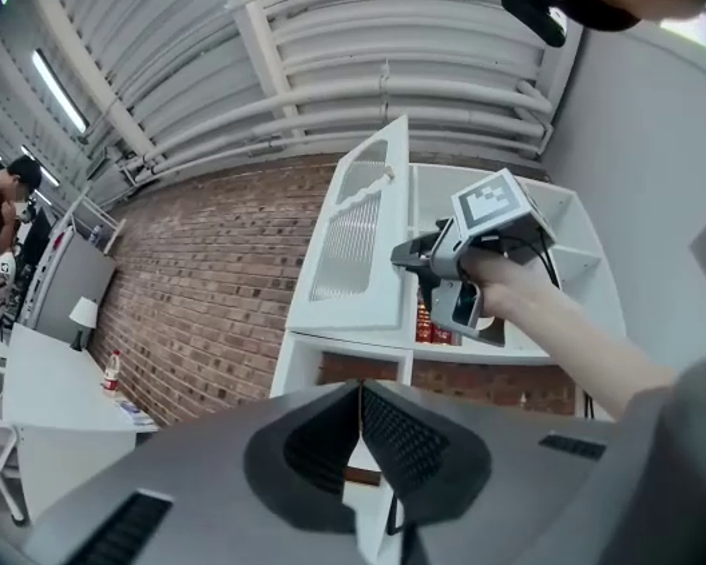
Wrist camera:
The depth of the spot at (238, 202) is 48 in.
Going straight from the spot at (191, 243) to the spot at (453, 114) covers 71 in.
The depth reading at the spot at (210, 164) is 60 in.
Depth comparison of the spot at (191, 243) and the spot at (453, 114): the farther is the spot at (191, 243).
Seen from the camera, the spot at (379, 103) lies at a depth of 42 in.
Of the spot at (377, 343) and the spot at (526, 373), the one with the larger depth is the spot at (526, 373).
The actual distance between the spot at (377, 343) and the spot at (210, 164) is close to 87 in.
